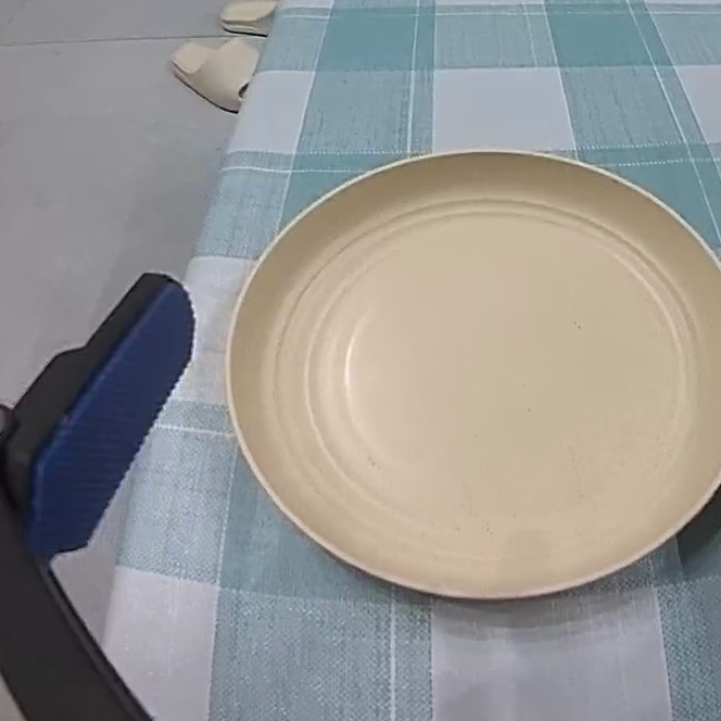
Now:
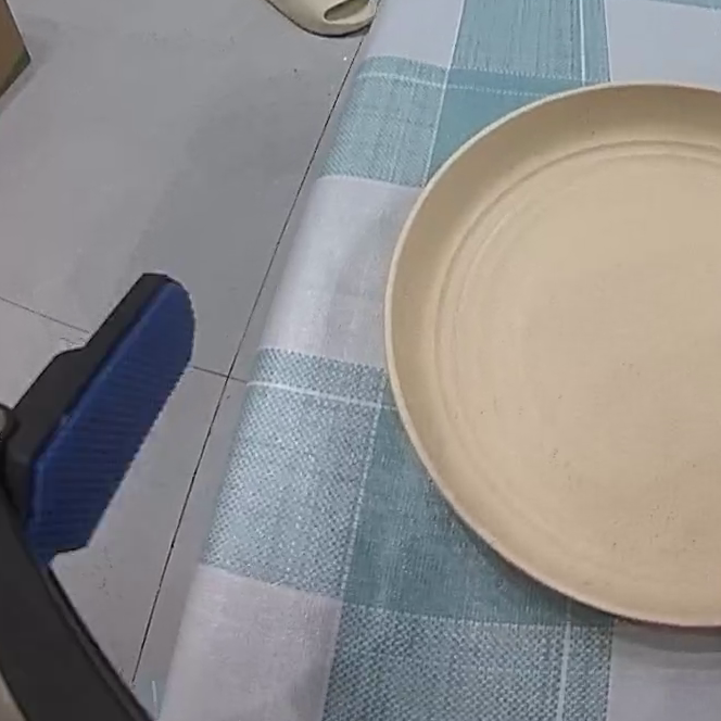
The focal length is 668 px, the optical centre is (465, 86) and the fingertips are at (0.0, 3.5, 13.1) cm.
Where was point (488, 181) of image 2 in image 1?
[315, 250]
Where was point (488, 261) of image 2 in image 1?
[315, 315]
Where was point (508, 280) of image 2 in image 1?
[332, 329]
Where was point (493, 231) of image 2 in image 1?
[319, 291]
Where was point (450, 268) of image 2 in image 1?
[283, 324]
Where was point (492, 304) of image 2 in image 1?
[319, 350]
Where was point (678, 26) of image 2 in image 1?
[501, 88]
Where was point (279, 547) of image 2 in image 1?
[171, 548]
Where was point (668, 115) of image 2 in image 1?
[475, 178]
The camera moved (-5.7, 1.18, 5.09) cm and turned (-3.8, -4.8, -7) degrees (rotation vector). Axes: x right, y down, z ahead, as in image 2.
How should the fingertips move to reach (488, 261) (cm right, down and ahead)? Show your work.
Same point in image 1: (315, 315)
Lens distortion: too large to triangulate
Estimated depth: about 21.6 cm
Right of the camera = (x - centre x) * depth / focal length = (488 - 465) * 21.6 / 668 = 0.7 cm
Down from the camera = (y - centre y) * depth / focal length = (261 - 86) * 21.6 / 668 = 5.7 cm
From the fingertips = (right, down, depth) - fingertips = (0.7, 5.7, 21.6) - (0.0, 3.5, 13.1) = (0.7, 2.2, 8.5) cm
Between the fingers? no
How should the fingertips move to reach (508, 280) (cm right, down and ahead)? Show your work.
Same point in image 1: (332, 329)
Lens distortion: too large to triangulate
Estimated depth: about 21.3 cm
Right of the camera: about 1.4 cm
Down from the camera: about 6.4 cm
From the fingertips = (right, down, depth) - fingertips = (1.4, 6.4, 21.3) - (0.0, 3.5, 13.1) = (1.4, 2.9, 8.2) cm
Between the fingers? no
